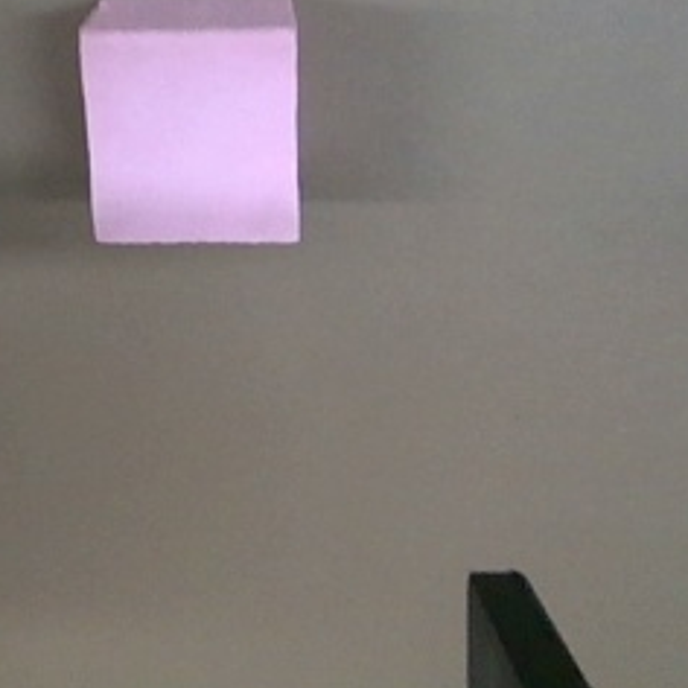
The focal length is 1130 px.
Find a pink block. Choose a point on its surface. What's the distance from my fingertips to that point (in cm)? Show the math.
Where the fingertips would meet: pixel (139, 590), depth ≈ 16.4 cm
Pink block: pixel (190, 71), depth ≈ 30.9 cm
Ahead = object depth - fingertip depth = 30.9 - 16.4 = 14.5 cm
Right of the fingertips ≈ 0.4 cm
Down from the fingertips ≈ -8.9 cm
Distance = sqrt(ahead^2 + right^2 + down^2) = sqrt(14.5^2 + 0.4^2 + (-8.9)^2) = 17.0 cm
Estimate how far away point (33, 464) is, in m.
0.43
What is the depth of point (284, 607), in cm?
45.0
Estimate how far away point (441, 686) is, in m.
0.46
